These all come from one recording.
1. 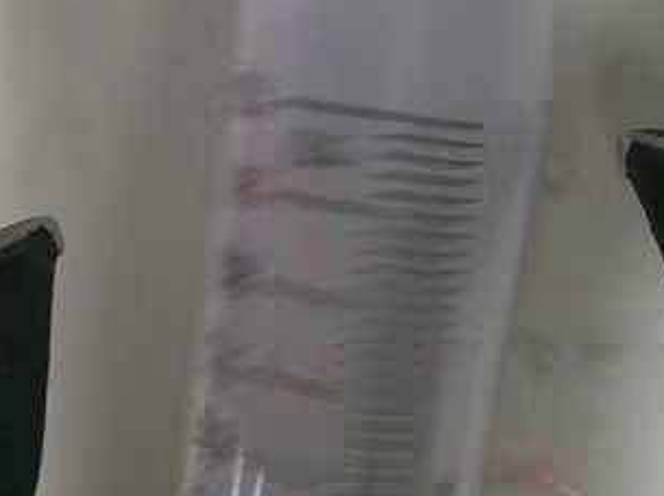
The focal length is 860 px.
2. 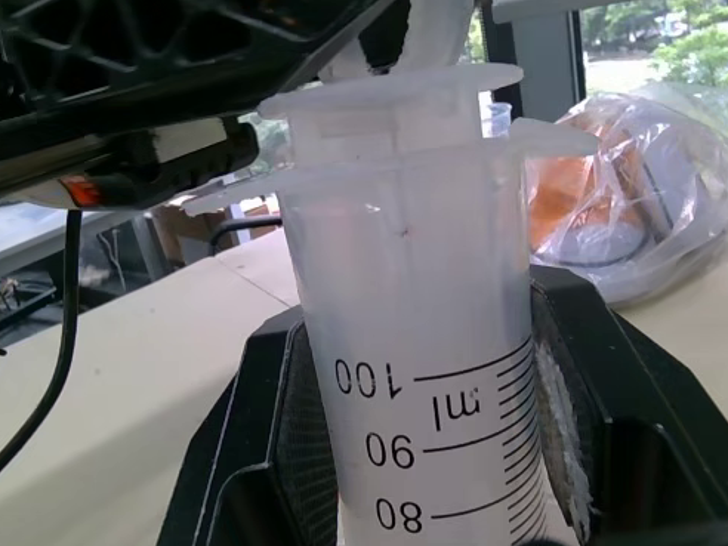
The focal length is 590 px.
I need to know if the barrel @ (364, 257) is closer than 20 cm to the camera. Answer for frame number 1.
Yes.
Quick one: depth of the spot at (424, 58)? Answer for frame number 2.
Looks like 7.2 cm.
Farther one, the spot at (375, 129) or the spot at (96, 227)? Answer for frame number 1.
The more distant is the spot at (96, 227).
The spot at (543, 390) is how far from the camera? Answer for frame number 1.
The spot at (543, 390) sits about 11.5 cm away.
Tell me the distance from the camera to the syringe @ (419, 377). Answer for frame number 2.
7.4 cm.
